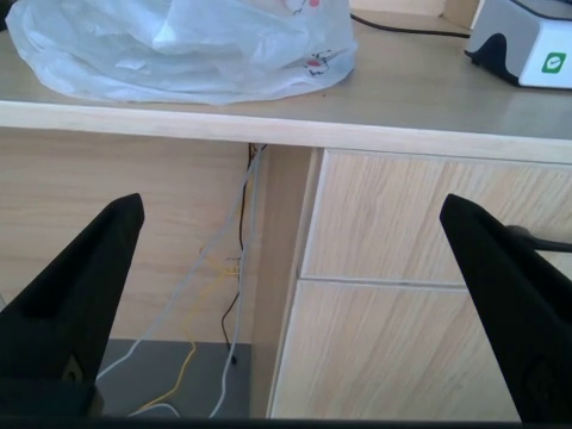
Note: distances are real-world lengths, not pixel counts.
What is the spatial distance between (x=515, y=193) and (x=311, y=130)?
170 millimetres

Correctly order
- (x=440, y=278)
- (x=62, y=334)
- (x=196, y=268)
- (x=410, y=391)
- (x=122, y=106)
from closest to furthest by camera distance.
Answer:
(x=62, y=334)
(x=122, y=106)
(x=440, y=278)
(x=410, y=391)
(x=196, y=268)

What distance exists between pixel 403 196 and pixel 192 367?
39.54 inches

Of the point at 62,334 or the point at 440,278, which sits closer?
the point at 62,334

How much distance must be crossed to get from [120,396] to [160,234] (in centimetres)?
50.3

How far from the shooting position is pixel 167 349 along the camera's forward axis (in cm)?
114.6

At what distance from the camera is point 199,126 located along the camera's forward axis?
0.276m

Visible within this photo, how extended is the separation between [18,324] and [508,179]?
32.5cm

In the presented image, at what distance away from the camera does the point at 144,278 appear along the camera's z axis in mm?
1025

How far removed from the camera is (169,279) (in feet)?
3.374

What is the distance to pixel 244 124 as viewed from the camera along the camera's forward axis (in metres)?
0.276

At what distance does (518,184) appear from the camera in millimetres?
307

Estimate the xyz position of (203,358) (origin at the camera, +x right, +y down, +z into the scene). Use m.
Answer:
(-0.251, 0.434, 1.140)

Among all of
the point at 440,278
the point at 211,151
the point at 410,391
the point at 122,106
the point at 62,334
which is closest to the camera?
the point at 62,334

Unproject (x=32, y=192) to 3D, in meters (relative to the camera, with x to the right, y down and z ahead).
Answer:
(-0.582, -0.050, 0.852)

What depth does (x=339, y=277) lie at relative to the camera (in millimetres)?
368

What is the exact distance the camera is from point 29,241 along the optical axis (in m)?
0.939

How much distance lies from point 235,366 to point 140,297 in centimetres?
34.8

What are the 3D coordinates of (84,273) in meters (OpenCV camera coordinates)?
(-0.047, 0.014, 0.087)

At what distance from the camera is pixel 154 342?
1.159 metres

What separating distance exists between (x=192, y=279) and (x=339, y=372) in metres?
0.656

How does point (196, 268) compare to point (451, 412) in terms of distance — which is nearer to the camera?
point (451, 412)

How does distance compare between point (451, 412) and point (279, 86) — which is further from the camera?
point (451, 412)
